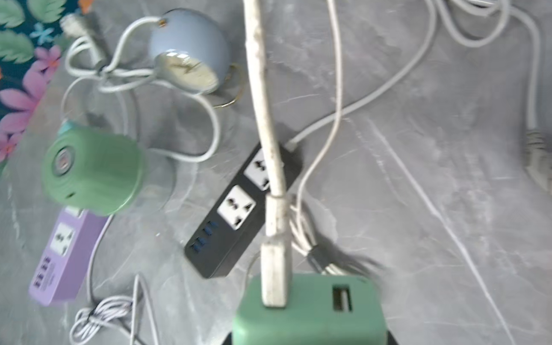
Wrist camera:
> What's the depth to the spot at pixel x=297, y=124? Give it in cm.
34.9 cm
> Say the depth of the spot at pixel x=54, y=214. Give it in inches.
18.9 in
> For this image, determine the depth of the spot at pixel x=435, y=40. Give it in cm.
30.7 cm
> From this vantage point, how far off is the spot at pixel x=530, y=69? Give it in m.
0.263 m
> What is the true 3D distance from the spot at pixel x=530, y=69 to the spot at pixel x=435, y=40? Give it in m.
0.094 m
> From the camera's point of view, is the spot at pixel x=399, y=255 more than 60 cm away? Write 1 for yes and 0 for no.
0
